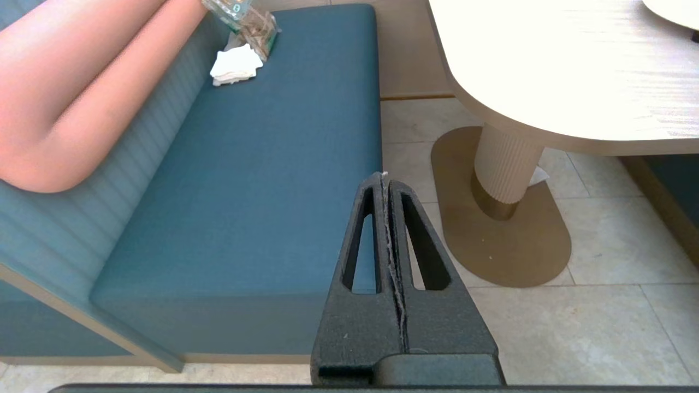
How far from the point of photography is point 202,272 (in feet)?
2.01

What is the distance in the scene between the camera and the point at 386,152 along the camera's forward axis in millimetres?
1441

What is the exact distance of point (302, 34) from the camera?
3.896ft

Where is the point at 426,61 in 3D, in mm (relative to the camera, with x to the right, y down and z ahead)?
(330, -595, 1524)

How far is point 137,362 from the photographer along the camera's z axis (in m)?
0.92

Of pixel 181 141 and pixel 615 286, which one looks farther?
pixel 615 286

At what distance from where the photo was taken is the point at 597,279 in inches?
40.89

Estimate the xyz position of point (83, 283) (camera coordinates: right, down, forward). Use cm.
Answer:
(-45.8, 14.3, 60.9)

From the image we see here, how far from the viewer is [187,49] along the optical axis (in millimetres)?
959

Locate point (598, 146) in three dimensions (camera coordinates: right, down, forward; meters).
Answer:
(0.246, -0.054, 0.350)

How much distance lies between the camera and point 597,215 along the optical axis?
1.18m

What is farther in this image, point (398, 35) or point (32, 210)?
point (398, 35)

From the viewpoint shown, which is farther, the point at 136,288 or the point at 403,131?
the point at 403,131

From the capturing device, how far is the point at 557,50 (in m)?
0.46

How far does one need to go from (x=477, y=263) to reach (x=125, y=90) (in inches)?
39.50

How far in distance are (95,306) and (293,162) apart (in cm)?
45.1

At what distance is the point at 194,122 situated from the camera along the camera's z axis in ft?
3.00

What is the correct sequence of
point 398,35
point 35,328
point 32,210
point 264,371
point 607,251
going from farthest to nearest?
point 398,35
point 607,251
point 264,371
point 35,328
point 32,210

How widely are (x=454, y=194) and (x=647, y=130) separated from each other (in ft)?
3.06

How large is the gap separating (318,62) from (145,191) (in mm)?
594

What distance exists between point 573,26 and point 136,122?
2.686 feet

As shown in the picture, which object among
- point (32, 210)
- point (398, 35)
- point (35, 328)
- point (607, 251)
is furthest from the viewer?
point (398, 35)

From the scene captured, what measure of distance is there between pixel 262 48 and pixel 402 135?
666 mm
